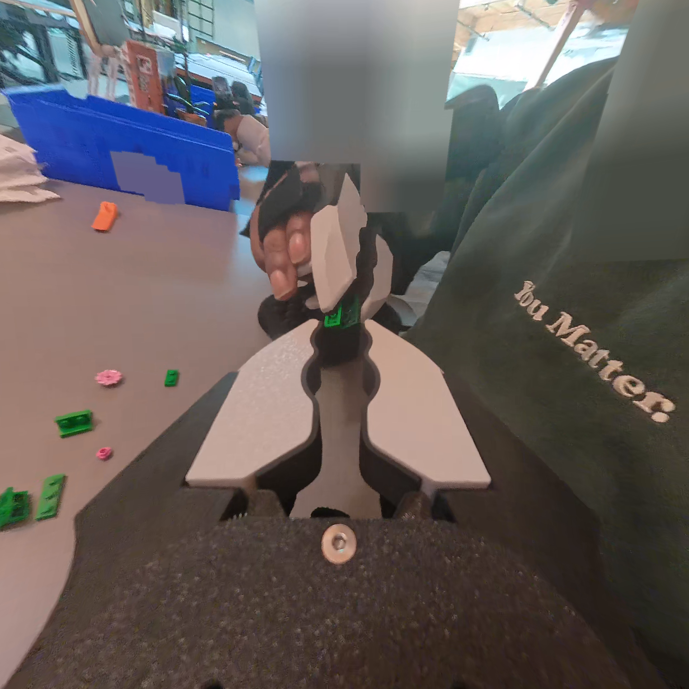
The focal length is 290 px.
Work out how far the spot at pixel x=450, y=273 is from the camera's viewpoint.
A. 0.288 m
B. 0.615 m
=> A
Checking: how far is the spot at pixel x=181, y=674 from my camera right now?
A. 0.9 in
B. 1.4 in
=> B
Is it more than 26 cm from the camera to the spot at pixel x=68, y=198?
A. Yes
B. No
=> A
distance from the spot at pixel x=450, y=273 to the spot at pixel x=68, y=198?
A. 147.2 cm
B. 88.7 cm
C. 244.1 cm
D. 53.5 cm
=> D
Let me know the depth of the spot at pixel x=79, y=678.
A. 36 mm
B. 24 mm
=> A
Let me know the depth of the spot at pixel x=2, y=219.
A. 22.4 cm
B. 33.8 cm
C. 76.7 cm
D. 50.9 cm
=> B
